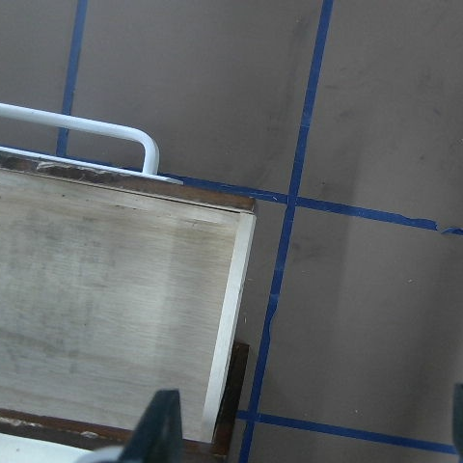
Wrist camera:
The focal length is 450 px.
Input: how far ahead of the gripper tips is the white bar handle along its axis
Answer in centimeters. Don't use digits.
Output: Sixteen centimetres
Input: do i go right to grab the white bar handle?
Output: No
